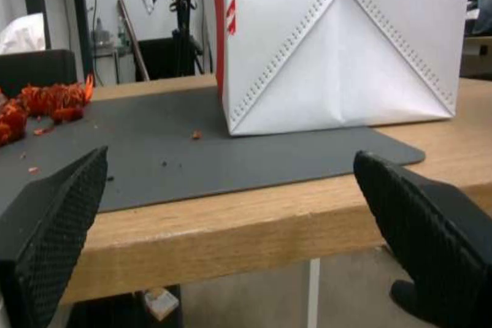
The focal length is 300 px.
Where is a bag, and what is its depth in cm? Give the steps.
Position in the image: (339, 26)
Edge pixels: (224, 29), (464, 29)
Size in the image = 464 - 224 = 240 px
True size ≈ 19.8 cm
Depth = focal length * true size / size in the image = 300 * 19.8 / 240 = 24.8 cm
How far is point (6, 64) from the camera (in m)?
0.644
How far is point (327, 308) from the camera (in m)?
1.245
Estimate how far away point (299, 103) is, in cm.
26.2
